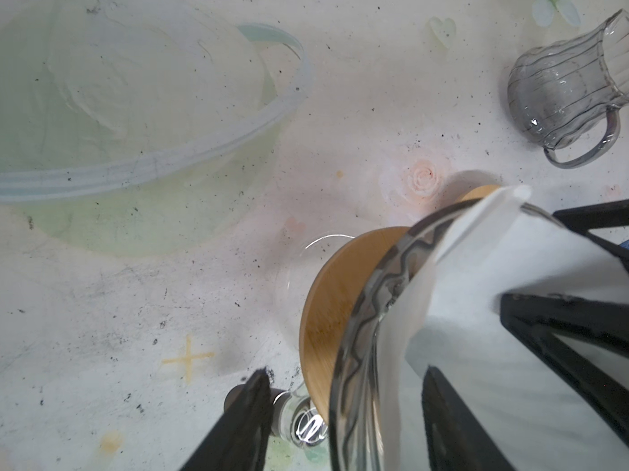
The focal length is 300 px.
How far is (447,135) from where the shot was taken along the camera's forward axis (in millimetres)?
297

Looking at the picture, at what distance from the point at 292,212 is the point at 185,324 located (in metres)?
0.11

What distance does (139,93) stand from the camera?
23.8 cm

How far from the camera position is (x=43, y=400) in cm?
22.1

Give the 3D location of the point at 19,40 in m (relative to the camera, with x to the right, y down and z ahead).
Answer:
(-0.200, -0.126, 0.224)

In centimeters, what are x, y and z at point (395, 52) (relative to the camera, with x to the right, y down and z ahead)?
(8.2, -17.2, 28.7)

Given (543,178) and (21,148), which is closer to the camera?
(21,148)

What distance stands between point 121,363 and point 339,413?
208mm

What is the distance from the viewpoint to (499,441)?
0.12m

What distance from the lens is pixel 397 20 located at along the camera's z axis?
289 mm

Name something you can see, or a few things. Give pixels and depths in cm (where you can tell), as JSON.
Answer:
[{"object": "wooden collar", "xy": [338, 292]}, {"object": "filter", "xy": [511, 282], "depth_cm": 10.7}, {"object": "clear glass pitcher", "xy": [577, 81]}]

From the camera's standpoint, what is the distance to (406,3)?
0.959 feet

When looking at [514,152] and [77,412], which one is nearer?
[77,412]

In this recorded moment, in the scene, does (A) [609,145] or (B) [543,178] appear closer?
(A) [609,145]

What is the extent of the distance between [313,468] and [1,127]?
317mm

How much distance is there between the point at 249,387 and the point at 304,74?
0.25 metres

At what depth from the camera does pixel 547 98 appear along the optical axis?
273 millimetres

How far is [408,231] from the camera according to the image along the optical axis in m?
0.09
